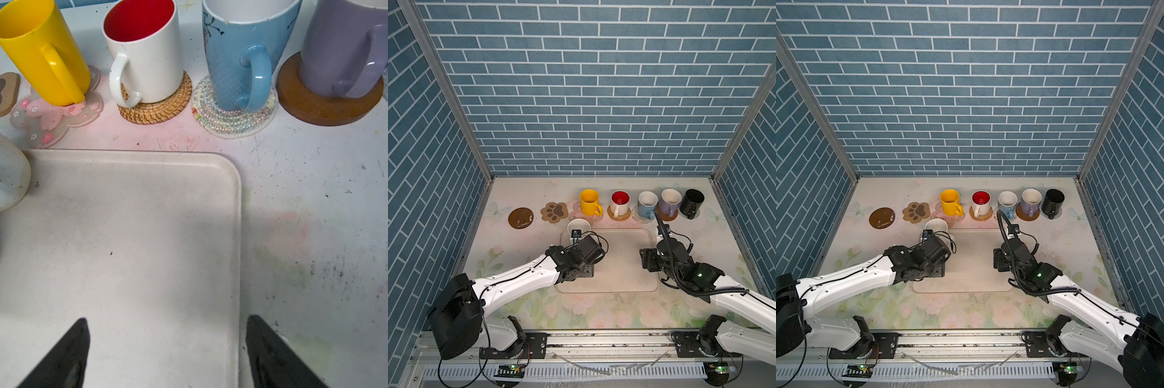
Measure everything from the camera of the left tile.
Estimate how far from the lens point (293, 294) is. Use centimetres. A rough figure will do. Format: JSON
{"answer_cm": 21}
what depth is the desk at pixel (353, 218) at
Use centimetres. A rough figure will do. Format: JSON
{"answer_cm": 23}
is point (334, 321) nearer to camera compared to point (10, 245)
Format: JSON
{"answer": true}
How far from the desk at pixel (353, 218) is the large cream rectangular tray at pixel (135, 235)? Use centimetres. A rough figure will do. Format: JSON
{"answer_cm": 21}
